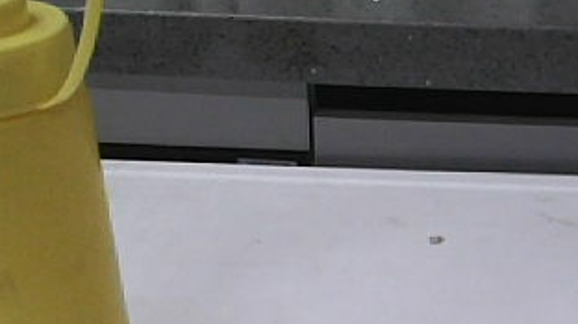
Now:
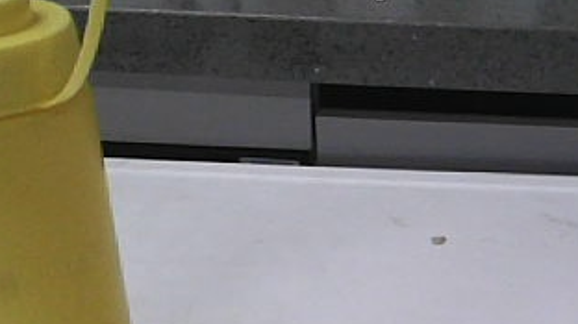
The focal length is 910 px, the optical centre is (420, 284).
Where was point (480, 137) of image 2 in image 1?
[477, 137]
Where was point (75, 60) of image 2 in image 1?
[71, 61]
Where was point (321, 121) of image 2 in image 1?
[318, 121]
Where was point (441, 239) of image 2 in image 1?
[439, 239]
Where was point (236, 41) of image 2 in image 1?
[233, 42]
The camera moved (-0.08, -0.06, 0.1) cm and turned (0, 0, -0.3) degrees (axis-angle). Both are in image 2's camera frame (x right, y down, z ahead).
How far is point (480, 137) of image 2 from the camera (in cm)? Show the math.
Same point in image 1: (477, 137)
Lens distortion: small
With the camera's turn undone = (477, 137) rotated by (0, 0, 0.3) degrees = (478, 137)
Shift in x = 478 - 480 = -2 px, too small to triangulate
Depth ≈ 58.2 cm
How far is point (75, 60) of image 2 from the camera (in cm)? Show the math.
Same point in image 1: (71, 61)
Lens distortion: small
With the camera's turn undone = (71, 61) rotated by (0, 0, 0.3) degrees = (72, 59)
Shift in x = 72 - 75 = -3 px, too small to triangulate
Depth ≈ 28.0 cm
